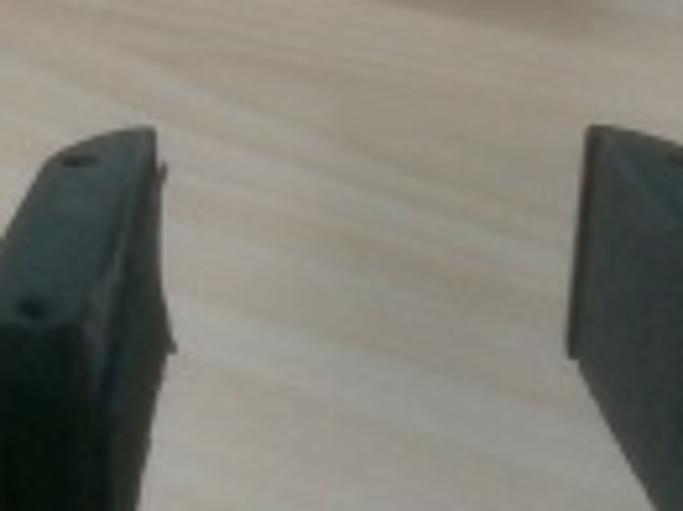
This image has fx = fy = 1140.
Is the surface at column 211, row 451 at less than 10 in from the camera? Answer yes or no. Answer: yes
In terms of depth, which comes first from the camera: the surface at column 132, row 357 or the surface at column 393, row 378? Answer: the surface at column 132, row 357
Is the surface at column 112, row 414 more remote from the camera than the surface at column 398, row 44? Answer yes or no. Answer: no
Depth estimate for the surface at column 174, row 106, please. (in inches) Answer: 8.9 in
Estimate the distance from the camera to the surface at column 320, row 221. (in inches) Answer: 8.4 in
